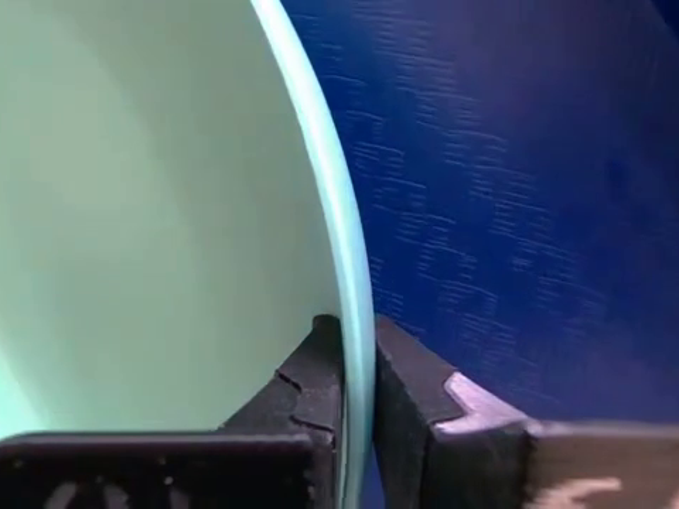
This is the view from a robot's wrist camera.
The surface at (367, 200) has a depth from the camera of 13.7 cm.
The image puts the surface at (473, 392) at a depth of 7.0 cm.
From the lens, the surface at (600, 202) is about 11.7 cm away.
